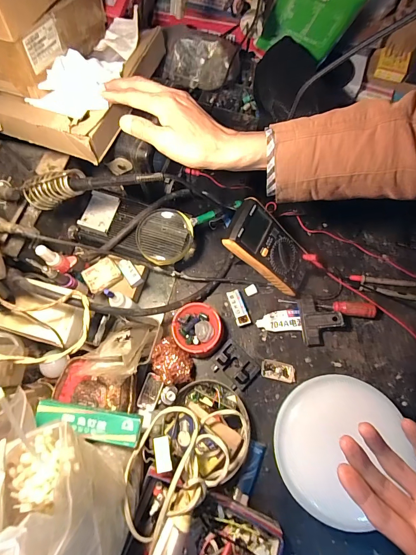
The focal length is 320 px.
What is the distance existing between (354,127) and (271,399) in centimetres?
40.2

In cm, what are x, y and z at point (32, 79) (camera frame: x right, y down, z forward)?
(-21.8, -24.7, 37.7)

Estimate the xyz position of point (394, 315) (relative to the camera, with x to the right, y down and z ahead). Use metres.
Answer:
(0.317, 0.064, 0.549)

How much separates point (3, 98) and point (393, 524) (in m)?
0.617

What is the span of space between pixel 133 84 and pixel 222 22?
0.365m

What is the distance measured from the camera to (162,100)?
34.4 cm

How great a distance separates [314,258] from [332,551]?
418 millimetres

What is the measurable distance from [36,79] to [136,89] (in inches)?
5.28

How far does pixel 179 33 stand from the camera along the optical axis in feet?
1.718

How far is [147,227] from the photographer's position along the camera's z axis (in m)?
0.536

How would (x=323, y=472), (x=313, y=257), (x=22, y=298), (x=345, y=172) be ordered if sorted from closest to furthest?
(x=345, y=172) < (x=323, y=472) < (x=22, y=298) < (x=313, y=257)

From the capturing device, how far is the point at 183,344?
20.11 inches

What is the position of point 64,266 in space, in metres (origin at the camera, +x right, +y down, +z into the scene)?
(-0.219, -0.017, 0.475)

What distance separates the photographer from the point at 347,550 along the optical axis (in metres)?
0.463

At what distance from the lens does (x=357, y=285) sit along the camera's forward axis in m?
0.561

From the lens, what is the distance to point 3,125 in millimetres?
413

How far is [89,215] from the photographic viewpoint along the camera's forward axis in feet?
1.751

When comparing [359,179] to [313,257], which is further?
[313,257]

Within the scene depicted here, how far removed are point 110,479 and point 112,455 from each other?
0.065 metres

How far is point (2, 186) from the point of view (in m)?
0.412

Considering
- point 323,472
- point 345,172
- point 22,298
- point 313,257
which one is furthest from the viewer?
point 313,257

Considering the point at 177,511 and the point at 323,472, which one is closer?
the point at 177,511

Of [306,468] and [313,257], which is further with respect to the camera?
[313,257]
